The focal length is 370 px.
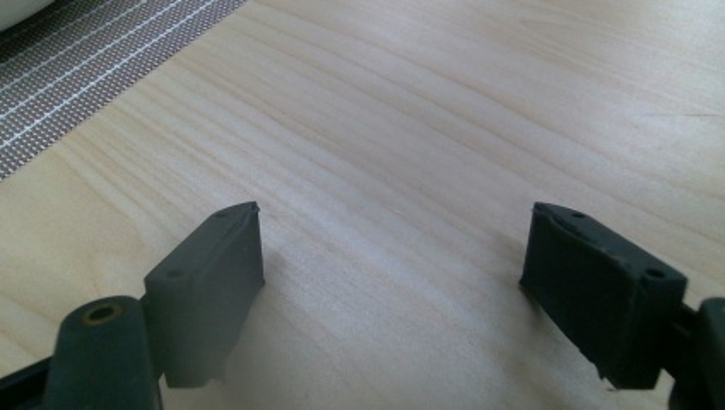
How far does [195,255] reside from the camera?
6.6 cm

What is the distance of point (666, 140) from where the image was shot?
128 millimetres

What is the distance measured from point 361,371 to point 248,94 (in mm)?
103

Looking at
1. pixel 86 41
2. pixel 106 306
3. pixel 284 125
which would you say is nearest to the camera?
pixel 106 306

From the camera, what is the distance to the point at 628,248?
0.068 metres

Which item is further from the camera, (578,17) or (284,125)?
(578,17)

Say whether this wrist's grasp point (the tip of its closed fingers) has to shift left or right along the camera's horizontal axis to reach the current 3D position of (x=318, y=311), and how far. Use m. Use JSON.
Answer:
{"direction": "left", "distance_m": 0.020}

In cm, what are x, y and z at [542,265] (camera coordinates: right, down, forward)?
(4.1, 1.4, 8.3)

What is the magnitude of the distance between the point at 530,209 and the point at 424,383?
0.200 ft

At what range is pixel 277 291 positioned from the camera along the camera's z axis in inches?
4.02

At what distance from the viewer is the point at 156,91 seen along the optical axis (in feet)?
0.456

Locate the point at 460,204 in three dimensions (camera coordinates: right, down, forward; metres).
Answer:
(0.031, 0.000, 0.115)

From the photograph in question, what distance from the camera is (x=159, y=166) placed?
12.2 cm

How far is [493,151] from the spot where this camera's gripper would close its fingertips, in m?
0.045

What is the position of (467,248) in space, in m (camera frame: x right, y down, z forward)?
(0.031, 0.013, 0.108)

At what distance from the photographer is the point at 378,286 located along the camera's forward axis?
0.103 metres

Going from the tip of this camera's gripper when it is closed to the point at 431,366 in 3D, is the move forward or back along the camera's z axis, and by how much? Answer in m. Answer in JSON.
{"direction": "back", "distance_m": 0.020}

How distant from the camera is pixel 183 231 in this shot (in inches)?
4.36

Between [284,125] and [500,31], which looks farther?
[500,31]

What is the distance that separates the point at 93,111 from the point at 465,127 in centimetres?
13.5

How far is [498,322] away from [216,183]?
0.094m

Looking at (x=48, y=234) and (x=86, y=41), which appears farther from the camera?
(x=86, y=41)

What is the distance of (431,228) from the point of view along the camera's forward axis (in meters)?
0.111

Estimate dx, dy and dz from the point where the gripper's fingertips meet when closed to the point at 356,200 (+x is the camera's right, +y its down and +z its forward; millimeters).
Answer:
(-10, -7, 4)

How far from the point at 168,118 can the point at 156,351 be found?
0.317ft

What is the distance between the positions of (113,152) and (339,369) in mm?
103

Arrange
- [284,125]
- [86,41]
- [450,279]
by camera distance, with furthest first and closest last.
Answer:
[86,41] > [284,125] > [450,279]
